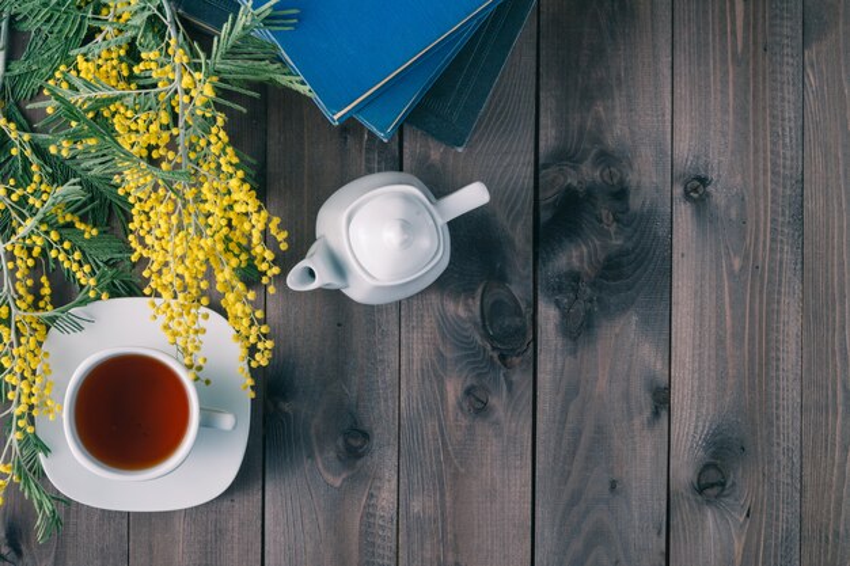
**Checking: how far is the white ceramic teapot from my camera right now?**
84.7 cm

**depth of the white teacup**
89.7 cm

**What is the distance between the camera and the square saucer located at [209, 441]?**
92.5 cm

